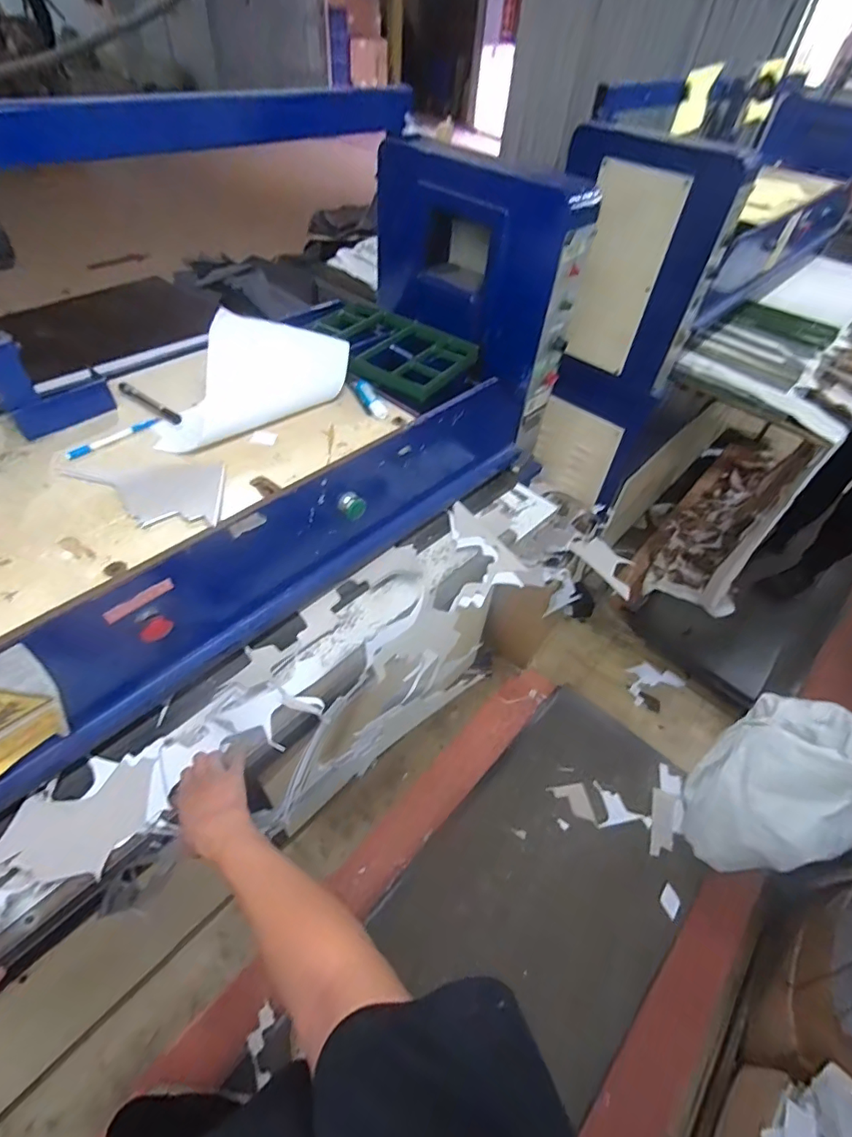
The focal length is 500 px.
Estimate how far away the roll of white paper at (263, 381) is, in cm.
76.6
